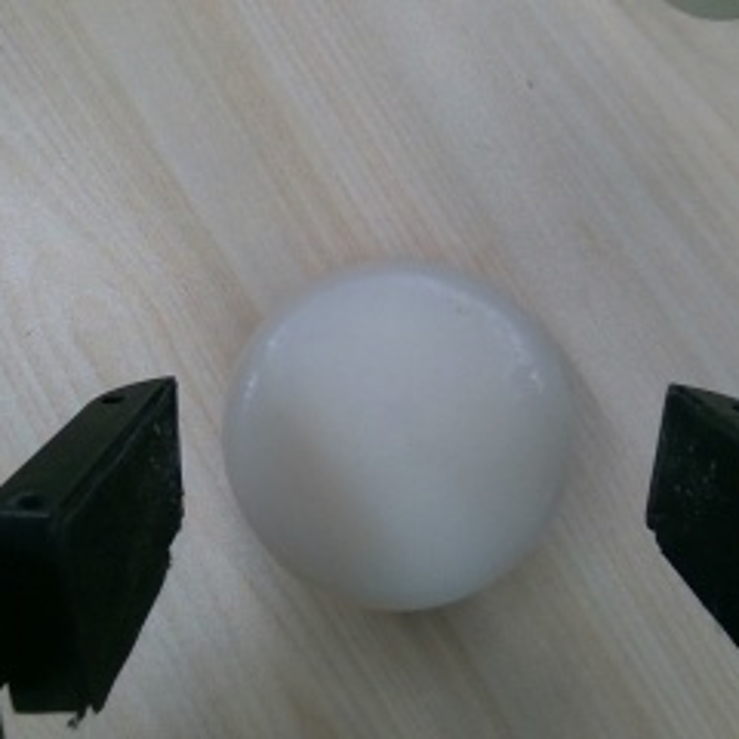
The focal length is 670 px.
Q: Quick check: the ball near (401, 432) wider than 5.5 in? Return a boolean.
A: False
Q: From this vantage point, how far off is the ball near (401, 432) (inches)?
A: 4.7 in.
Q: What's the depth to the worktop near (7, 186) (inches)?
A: 6.1 in.
